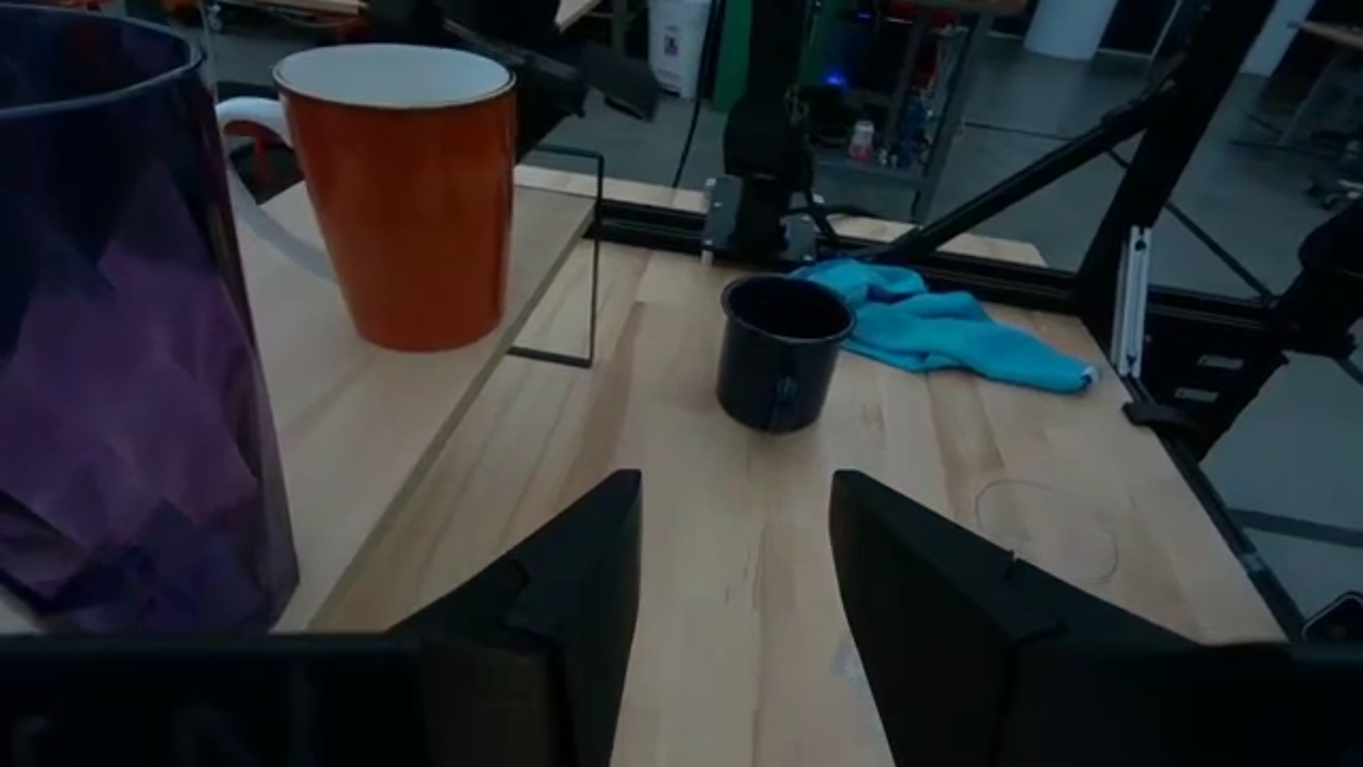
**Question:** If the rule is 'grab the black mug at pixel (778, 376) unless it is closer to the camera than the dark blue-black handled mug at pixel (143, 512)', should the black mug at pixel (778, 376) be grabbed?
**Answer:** yes

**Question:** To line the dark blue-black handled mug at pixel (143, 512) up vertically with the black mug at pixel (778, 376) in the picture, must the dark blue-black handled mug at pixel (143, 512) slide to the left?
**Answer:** no

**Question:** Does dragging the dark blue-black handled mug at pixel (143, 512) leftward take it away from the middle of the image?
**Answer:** yes

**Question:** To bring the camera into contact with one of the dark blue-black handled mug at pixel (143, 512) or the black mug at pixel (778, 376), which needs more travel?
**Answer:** the black mug

